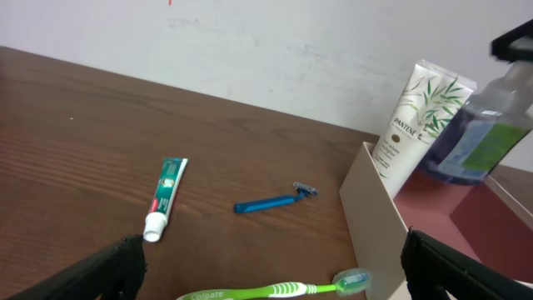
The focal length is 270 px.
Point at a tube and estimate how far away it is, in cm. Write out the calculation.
Position in the image: (437, 91)
Edges: (376, 168), (449, 71)
Span in pixels = √((449 - 376)² + (168 - 71)²) = 121 px
Real span ≈ 12.9 cm
Distance from the camera = focal length · real span / span in pixels = 270 · 12.9 / 121 = 28.8 cm
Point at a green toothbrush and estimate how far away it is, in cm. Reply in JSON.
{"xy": [352, 279], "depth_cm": 27.0}
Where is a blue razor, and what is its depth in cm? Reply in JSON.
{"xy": [306, 191], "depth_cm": 39.3}
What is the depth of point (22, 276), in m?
0.218
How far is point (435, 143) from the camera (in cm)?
32.4
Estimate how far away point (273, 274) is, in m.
0.274
